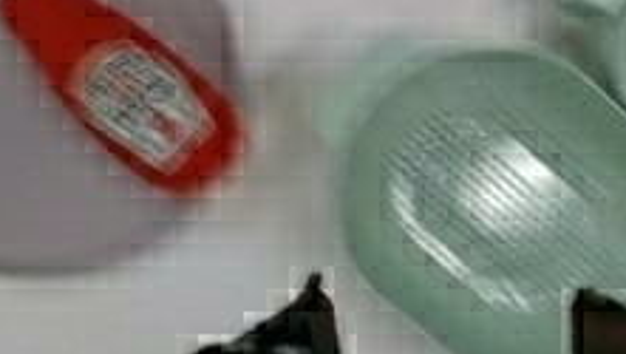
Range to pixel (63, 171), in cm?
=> 55.8 centimeters
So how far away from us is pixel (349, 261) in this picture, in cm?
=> 57.7 centimeters
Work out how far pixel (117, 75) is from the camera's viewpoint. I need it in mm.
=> 537 millimeters
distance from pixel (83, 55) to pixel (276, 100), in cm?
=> 12.8 centimeters
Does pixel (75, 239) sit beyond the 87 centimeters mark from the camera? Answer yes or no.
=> no
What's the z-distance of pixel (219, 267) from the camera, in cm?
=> 57.6 centimeters
